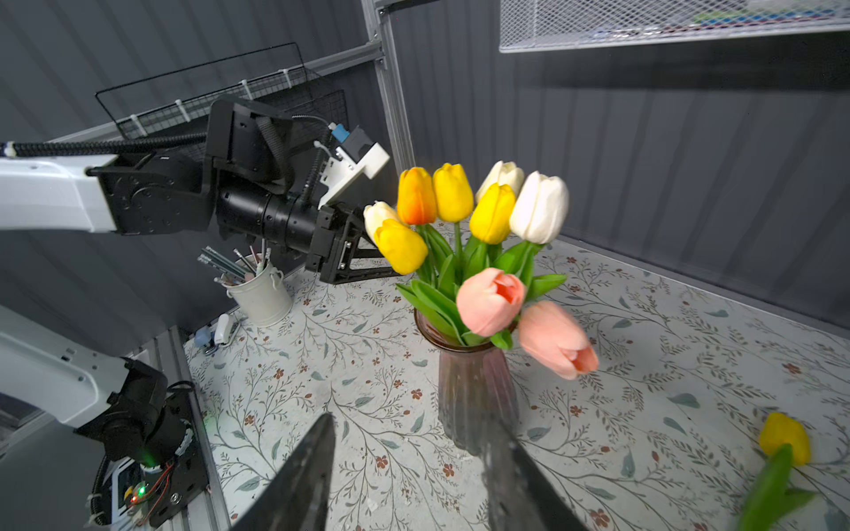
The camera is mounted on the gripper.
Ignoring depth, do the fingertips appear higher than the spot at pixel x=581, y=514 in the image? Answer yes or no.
Yes

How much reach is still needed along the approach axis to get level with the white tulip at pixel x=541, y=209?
Approx. 12.8 centimetres

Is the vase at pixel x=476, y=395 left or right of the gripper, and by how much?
6.5 centimetres right

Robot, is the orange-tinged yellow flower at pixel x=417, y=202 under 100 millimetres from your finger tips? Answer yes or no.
No

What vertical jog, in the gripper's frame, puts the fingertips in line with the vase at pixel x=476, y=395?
16.5 centimetres down

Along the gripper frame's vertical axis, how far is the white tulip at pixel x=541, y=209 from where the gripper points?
2.9 centimetres up

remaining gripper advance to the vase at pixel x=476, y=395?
Approx. 15.5 centimetres

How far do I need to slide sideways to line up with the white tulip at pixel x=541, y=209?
8.4 centimetres right

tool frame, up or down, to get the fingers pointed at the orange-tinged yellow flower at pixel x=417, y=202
Up

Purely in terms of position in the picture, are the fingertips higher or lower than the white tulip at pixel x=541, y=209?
Lower

